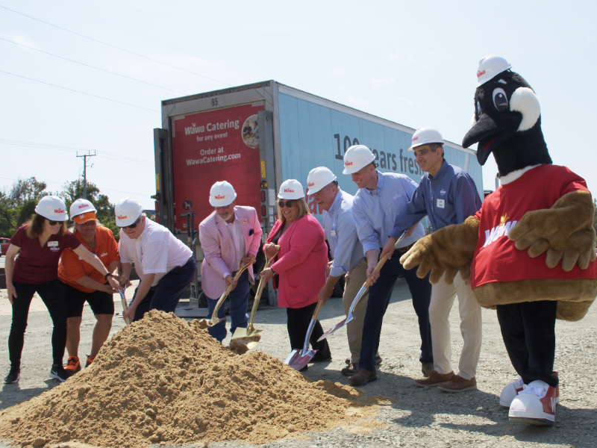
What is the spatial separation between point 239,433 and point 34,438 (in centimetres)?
119

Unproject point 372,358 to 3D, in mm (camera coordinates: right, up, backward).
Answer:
(591, -1064, -4089)

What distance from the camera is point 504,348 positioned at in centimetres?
490

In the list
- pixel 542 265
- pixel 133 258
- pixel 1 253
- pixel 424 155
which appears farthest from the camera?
pixel 1 253

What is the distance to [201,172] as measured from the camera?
9.12 m

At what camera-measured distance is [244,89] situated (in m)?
8.51

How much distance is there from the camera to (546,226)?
2.50 metres

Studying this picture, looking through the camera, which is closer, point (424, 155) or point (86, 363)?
point (424, 155)

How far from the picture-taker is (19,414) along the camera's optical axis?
3401 mm

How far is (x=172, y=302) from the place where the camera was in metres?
4.74

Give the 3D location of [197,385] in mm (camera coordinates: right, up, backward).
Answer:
(-633, -1012, -3250)

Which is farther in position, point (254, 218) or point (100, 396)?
point (254, 218)

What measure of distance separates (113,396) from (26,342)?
158 inches

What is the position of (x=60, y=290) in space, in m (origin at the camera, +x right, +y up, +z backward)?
(-2.20, -0.61, -4.83)

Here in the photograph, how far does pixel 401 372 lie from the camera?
14.4 ft

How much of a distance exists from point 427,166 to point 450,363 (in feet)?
4.89

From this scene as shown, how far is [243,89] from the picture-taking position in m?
8.51

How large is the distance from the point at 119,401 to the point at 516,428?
230 centimetres

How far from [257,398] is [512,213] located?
1.89 metres

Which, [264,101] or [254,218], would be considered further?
[264,101]

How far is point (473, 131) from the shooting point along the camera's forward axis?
2.92 m

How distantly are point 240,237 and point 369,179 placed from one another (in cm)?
160

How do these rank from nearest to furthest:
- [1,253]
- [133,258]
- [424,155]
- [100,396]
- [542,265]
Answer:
1. [542,265]
2. [100,396]
3. [424,155]
4. [133,258]
5. [1,253]
